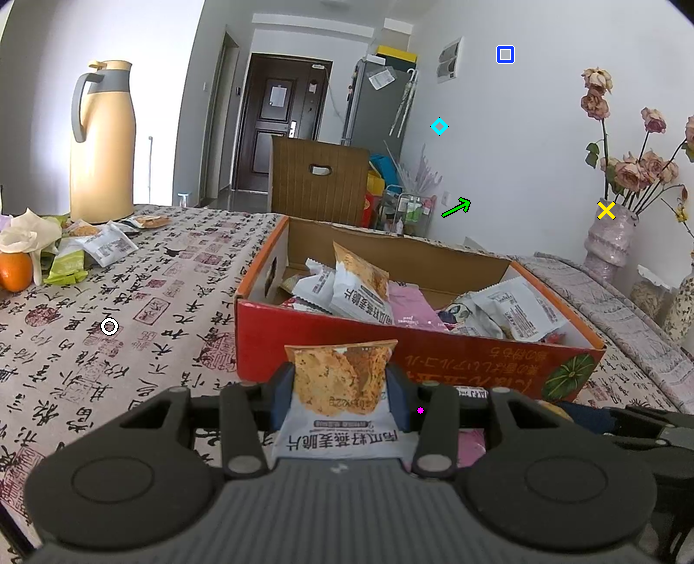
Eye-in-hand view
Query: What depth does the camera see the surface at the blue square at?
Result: Around 1.183 metres
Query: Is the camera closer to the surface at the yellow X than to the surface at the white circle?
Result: No
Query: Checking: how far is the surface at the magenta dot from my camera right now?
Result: Around 0.093 metres
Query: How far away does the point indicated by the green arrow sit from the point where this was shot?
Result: Around 1.625 metres
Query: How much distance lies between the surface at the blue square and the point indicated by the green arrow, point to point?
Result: Around 0.876 metres
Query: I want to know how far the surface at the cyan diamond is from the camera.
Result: Around 2.062 metres
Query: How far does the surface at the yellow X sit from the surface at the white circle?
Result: Around 0.969 metres
